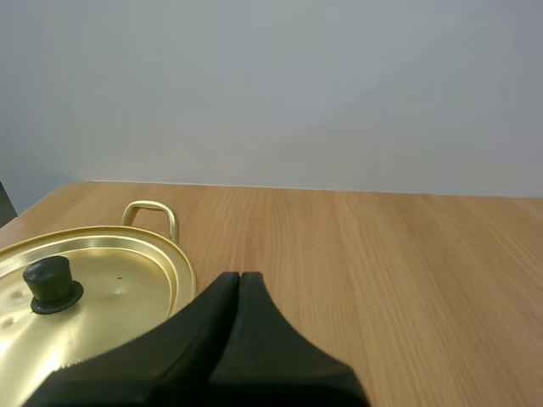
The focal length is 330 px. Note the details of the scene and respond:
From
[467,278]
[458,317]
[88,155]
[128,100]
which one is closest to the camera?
[458,317]

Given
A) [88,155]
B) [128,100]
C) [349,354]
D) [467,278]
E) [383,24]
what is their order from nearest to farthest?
[349,354] → [467,278] → [383,24] → [128,100] → [88,155]

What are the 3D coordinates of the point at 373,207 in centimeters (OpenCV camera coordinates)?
(13.2, 0.6, 45.3)

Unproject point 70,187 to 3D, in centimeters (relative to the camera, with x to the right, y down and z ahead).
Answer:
(-31.2, -2.2, 49.3)

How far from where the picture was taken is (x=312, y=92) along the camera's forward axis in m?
0.43

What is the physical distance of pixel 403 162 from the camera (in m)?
0.48

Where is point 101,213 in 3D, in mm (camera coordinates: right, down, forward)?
(-232, 14, 431)

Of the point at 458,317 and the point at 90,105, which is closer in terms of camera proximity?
the point at 458,317

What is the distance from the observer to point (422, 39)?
1.296 ft

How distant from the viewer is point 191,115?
1.491 feet

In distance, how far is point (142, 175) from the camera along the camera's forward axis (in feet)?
1.67

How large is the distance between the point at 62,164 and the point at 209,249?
0.31 metres

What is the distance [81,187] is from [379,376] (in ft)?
1.55

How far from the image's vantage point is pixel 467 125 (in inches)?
17.70

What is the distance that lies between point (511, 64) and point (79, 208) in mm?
588

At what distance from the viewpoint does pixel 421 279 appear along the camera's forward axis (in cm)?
33.0

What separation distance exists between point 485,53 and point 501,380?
36.5 centimetres

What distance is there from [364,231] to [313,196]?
0.10 meters

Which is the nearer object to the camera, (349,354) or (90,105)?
(349,354)

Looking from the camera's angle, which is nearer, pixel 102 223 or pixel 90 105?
pixel 102 223

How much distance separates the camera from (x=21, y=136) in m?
0.48

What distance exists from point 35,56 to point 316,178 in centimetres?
40.8

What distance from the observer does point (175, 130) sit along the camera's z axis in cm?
46.7
